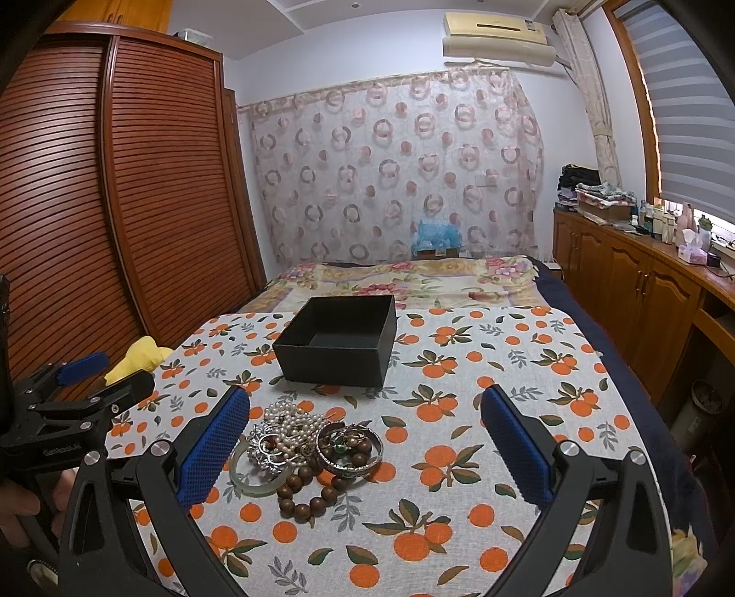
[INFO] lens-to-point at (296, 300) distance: 128.6 cm
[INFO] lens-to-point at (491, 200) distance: 186.8 cm
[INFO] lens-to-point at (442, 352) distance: 35.8 cm
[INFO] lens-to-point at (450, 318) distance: 42.1 cm
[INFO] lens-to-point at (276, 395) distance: 32.5 cm
